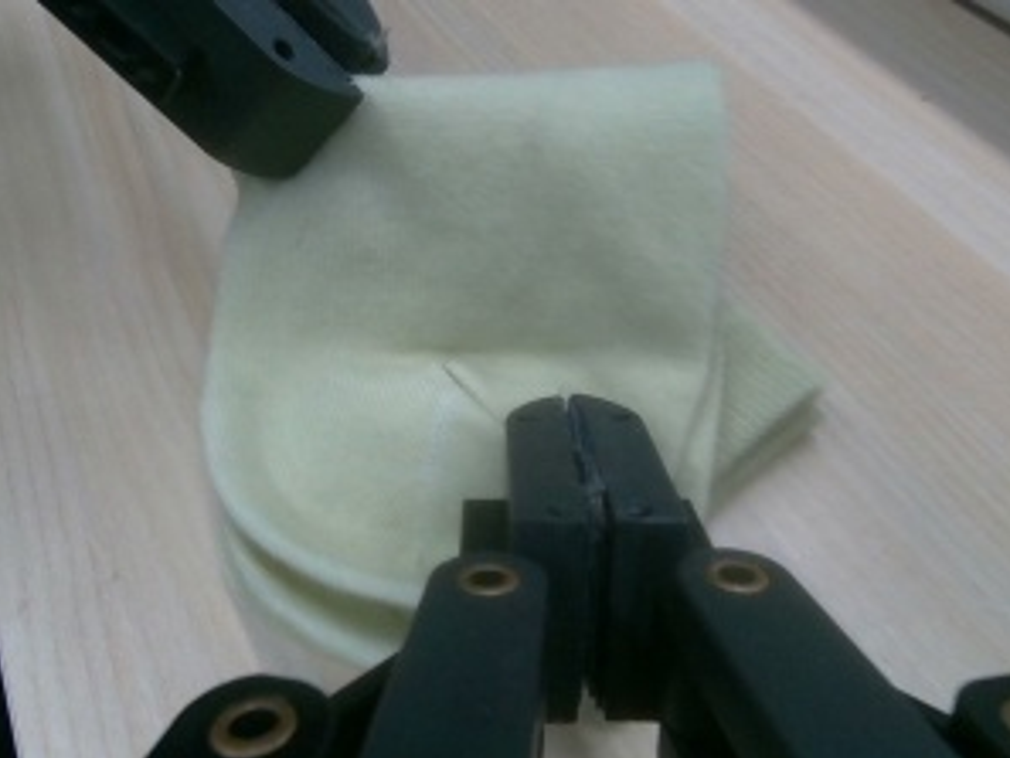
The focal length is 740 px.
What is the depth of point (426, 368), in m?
0.104
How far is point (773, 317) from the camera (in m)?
0.142
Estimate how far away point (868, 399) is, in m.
0.132
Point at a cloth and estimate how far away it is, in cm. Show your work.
Position in the image: (470, 273)
Endpoints: (206, 424), (720, 255)
Size in pixels = √((720 - 206)² + (424 - 255)²) = 541 px
True size ≈ 7.6 cm
Depth = focal length · true size / size in pixels = 740 · 7.6 / 541 = 10.4 cm
